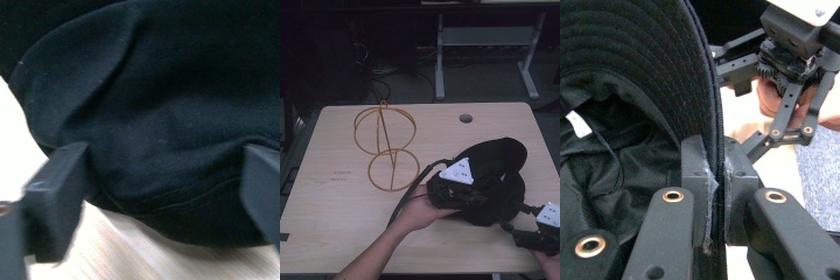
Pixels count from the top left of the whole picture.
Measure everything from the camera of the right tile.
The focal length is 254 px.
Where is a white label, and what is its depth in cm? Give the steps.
Position in the image: (579, 124)
Opposite edges: (568, 113), (586, 135)
Size in pixels = sqrt((586 - 568)^2 + (135 - 113)^2) = 28 px
Actual size ≈ 3.1 cm
Distance from the camera = focal length * actual size / size in pixels = 254 * 3.1 / 28 = 28.1 cm
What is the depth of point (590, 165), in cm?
26.9
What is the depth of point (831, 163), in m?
1.12
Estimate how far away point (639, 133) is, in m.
0.28
